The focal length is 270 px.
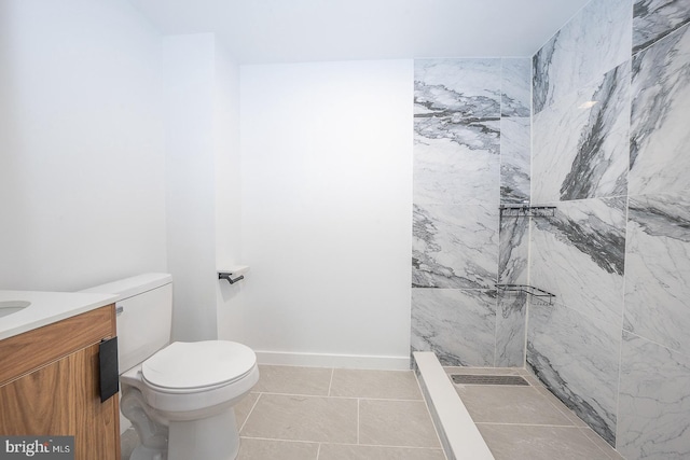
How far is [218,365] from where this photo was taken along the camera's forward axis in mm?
1131

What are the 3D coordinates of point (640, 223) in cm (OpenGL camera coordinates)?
(128, 3, -117)

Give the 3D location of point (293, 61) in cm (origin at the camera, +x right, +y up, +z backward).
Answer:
(-37, 120, -193)

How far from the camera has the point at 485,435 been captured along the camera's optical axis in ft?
4.41

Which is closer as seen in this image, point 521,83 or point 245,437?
point 245,437

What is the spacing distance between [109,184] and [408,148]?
174cm

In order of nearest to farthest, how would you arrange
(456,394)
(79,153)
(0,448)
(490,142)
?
(0,448) < (79,153) < (456,394) < (490,142)

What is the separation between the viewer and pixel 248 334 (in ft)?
6.64

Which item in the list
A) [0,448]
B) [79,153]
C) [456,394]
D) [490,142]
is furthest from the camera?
[490,142]

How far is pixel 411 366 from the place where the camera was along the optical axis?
195 cm

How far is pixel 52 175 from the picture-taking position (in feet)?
3.59

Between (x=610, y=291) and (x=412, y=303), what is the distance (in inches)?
41.3

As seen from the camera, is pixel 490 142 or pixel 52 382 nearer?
pixel 52 382

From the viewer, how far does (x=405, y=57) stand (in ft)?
6.17

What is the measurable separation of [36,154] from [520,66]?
2.69 meters

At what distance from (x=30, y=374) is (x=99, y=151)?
1035 millimetres

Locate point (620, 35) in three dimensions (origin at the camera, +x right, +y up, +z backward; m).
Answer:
(1.31, 0.93, -1.28)

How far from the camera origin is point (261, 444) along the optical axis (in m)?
1.29

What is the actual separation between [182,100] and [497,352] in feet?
8.82

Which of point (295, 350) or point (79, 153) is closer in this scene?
point (79, 153)

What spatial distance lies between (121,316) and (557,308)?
7.56 ft

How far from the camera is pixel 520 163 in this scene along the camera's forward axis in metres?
1.89

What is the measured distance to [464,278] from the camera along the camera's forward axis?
191 centimetres
